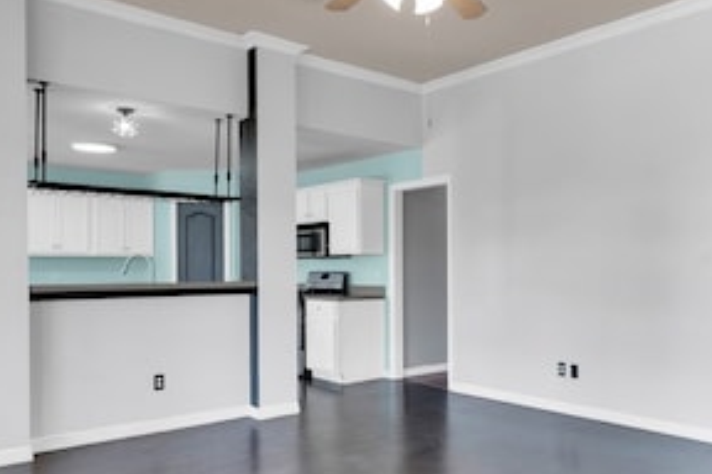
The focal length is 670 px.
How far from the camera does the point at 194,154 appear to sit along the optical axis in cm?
808

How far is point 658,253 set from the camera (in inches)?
174

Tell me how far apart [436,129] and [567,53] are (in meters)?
1.58

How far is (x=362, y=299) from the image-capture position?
6813 mm

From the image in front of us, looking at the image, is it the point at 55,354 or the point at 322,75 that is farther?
the point at 322,75

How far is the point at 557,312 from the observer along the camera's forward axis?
5.11 metres

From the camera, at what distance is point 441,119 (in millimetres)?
6322

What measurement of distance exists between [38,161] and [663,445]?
4926 millimetres

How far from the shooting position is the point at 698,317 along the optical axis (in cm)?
416

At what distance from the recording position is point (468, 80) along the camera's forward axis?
6029 mm

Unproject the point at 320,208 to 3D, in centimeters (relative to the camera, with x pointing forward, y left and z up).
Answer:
(757, 34, 30)

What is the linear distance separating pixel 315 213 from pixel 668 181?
13.6 feet

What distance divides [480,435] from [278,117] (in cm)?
284

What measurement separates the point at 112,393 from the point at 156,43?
95.4 inches

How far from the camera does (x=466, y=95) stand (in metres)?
6.07

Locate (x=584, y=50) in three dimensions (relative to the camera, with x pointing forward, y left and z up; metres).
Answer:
(5.00, -1.76, 1.41)

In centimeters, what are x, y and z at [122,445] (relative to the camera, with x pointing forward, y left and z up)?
(456, 148, -137)

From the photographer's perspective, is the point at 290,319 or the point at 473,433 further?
the point at 290,319

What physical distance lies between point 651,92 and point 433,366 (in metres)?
3.77

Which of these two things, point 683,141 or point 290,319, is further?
point 290,319

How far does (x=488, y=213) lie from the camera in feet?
18.9
